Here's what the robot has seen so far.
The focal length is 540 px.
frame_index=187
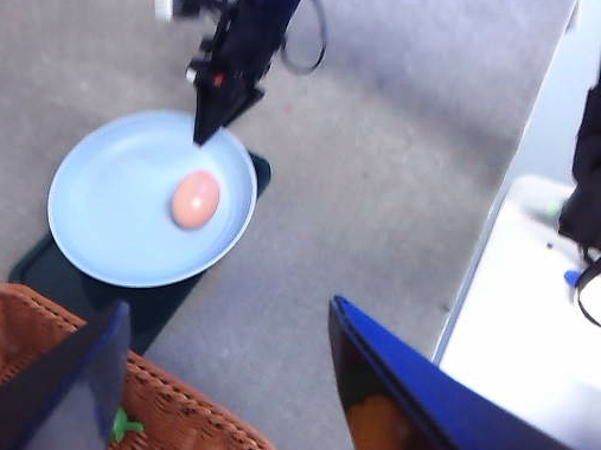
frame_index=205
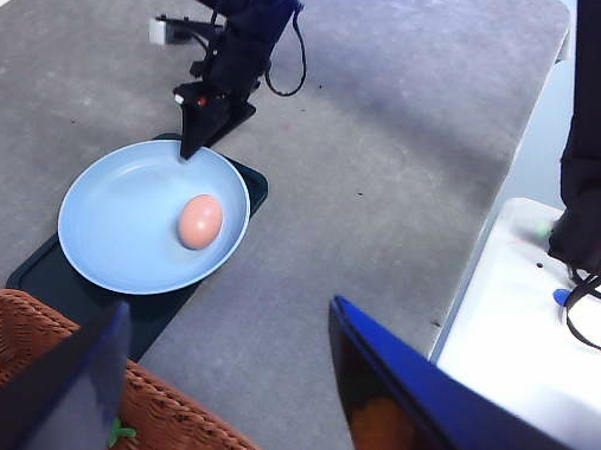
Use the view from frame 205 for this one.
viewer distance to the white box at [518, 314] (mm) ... 515
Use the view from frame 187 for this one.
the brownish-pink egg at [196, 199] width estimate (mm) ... 48
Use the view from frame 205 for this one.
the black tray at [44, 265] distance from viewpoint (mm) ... 564
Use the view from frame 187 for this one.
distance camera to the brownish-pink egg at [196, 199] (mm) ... 550
